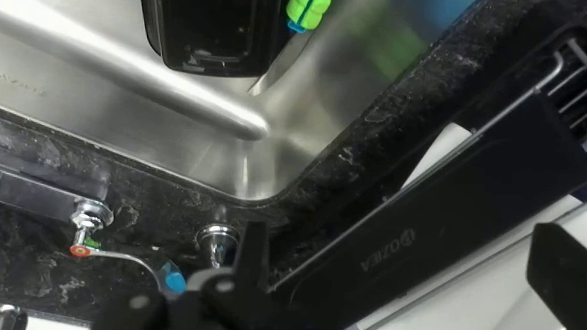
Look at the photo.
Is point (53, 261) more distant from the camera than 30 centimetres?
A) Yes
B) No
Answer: A
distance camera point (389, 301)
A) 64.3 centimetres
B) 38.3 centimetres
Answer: B
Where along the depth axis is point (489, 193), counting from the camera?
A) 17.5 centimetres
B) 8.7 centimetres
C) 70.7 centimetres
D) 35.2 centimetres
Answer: D
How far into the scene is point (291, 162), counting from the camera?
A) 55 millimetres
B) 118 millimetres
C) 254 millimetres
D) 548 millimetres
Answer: D
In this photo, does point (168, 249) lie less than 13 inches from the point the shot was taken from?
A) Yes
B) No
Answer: B
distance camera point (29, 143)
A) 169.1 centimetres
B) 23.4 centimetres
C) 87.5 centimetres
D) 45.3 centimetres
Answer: D
